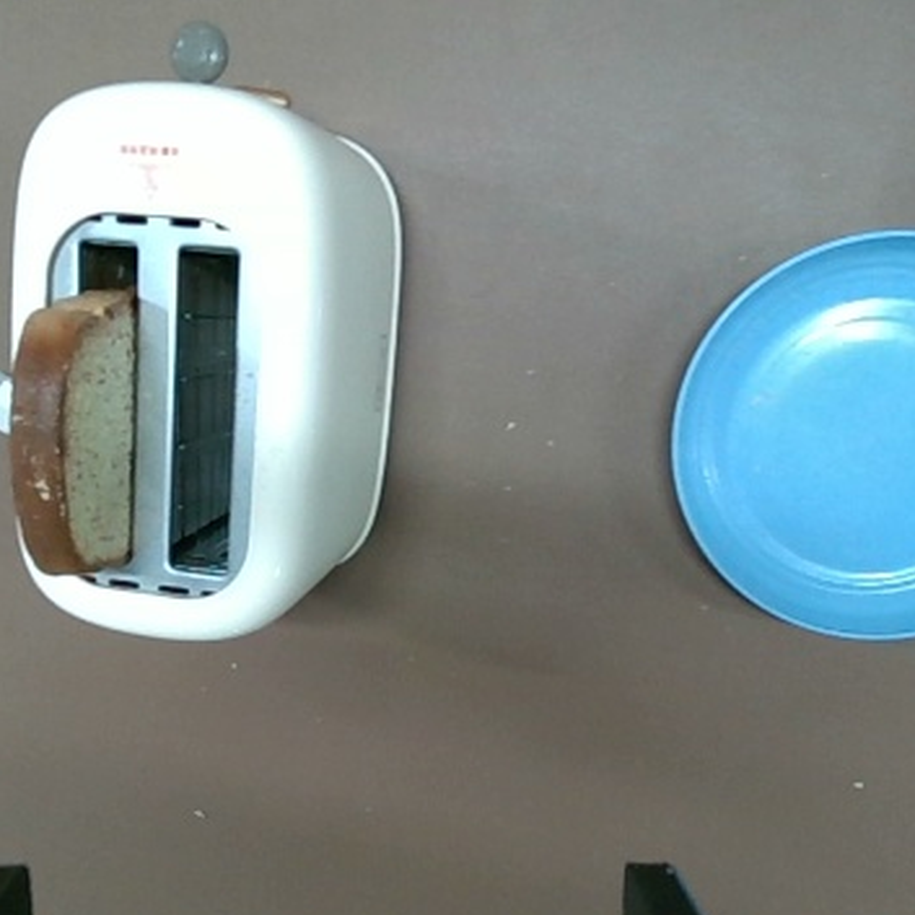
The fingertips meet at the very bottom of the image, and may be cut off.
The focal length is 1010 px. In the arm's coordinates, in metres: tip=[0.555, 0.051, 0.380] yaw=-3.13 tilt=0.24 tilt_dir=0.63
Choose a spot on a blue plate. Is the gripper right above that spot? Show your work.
Blue plate: pixel (895, 405)
Spot straight below the gripper: (516, 462)
Error right in the picture ≈ 0.184 m
Error up in the picture ≈ 0.032 m
Picture right, in the arm's axes = (cos(yaw), sin(yaw)) = (cos(-3.13), sin(-3.13)) = (-1.000, -0.012)
Picture up, in the arm's axes = (-sin(yaw), cos(yaw)) = (0.012, -1.000)
Move = error right · picture right + error up · picture up = 0.184 · (-1.000, -0.012) + 0.032 · (0.012, -1.000) = (-0.184, -0.034) m
Goal = tip + move = (0.555, 0.051) + (-0.184, -0.034) = (0.371, 0.017) m
Distance to move = √((-0.184)² + (-0.034)²) = 0.187 m
Lined up (within 0.02 m)? 0.187 ≥ 0.02, so no
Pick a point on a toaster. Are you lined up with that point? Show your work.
Toaster: pixel (234, 229)
Spot straight below the gripper: (516, 462)
Error right in the picture ≈ -0.095 m
Error up in the picture ≈ 0.115 m
Picture right, in the arm's axes = (cos(yaw), sin(yaw)) = (cos(-3.13), sin(-3.13)) = (-1.000, -0.012)
Picture up, in the arm's axes = (-sin(yaw), cos(yaw)) = (0.012, -1.000)
Move = error right · picture right + error up · picture up = -0.095 · (-1.000, -0.012) + 0.115 · (0.012, -1.000) = (0.096, -0.114) m
Goal = tip + move = (0.555, 0.051) + (0.096, -0.114) = (0.651, -0.063) m
Distance to move = √(0.096² + (-0.114)²) = 0.149 m
Lined up (within 0.02 m)? 0.149 ≥ 0.02, so no
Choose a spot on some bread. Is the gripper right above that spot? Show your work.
Bread: pixel (79, 346)
Spot straight below the gripper: (516, 462)
Error right in the picture ≈ -0.137 m
Error up in the picture ≈ 0.076 m
Picture right, in the arm's axes = (cos(yaw), sin(yaw)) = (cos(-3.13), sin(-3.13)) = (-1.000, -0.012)
Picture up, in the arm's axes = (-sin(yaw), cos(yaw)) = (0.012, -1.000)
Move = error right · picture right + error up · picture up = -0.137 · (-1.000, -0.012) + 0.076 · (0.012, -1.000) = (0.138, -0.074) m
Goal = tip + move = (0.555, 0.051) + (0.138, -0.074) = (0.693, -0.023) m
Distance to move = √(0.138² + (-0.074)²) = 0.157 m
Lined up (within 0.02 m)? 0.157 ≥ 0.02, so no
